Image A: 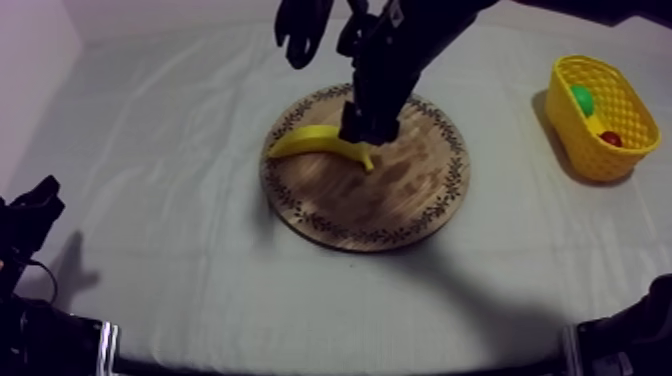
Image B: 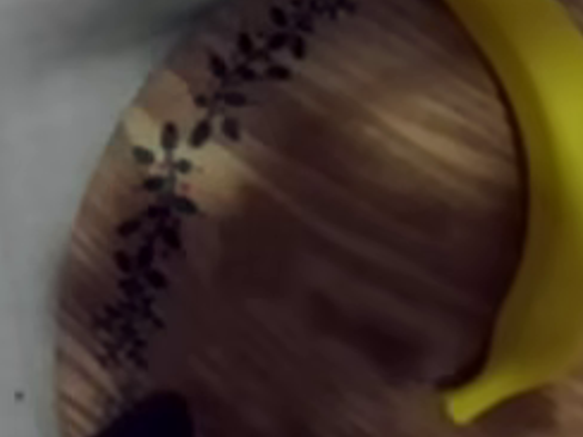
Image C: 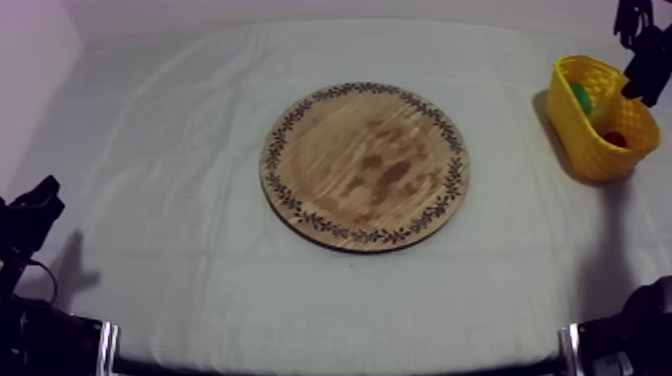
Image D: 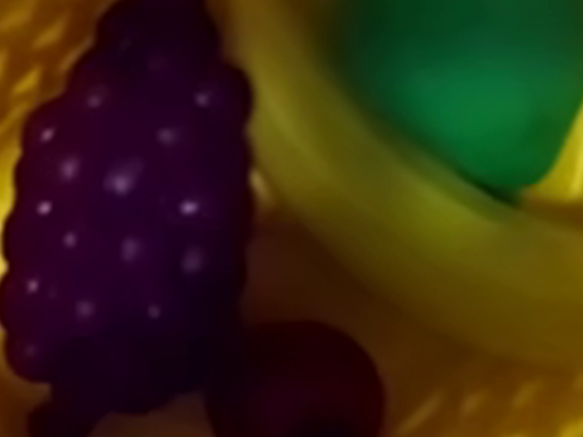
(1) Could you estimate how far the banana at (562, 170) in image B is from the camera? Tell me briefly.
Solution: Approximately 10.5 inches.
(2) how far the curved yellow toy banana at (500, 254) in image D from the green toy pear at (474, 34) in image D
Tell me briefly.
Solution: Close to 2.2 inches.
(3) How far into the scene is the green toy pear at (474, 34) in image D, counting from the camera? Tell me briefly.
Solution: Somewhere near 7.6 inches.
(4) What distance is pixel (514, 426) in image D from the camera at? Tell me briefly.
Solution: Depth: 8.9 inches.
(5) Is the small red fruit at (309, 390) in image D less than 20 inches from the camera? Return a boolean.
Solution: true
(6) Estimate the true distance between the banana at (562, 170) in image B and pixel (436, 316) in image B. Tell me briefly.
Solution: roughly 2.5 inches
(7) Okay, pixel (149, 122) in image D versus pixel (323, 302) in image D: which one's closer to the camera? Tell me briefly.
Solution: Closer: pixel (149, 122) in image D
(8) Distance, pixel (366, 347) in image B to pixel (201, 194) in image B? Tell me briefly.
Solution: Somewhere around 2.8 inches.
